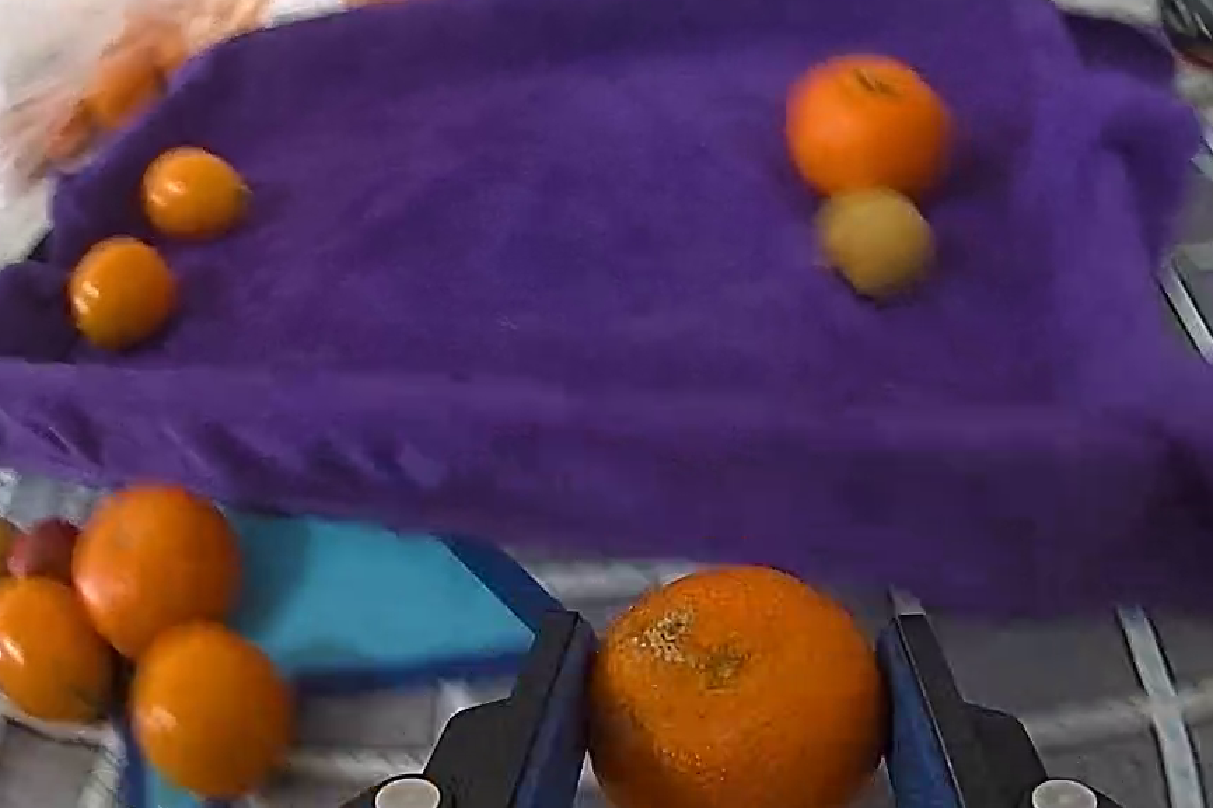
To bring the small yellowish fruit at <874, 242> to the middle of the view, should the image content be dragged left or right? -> Left.
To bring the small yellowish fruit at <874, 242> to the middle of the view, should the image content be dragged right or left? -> Left.
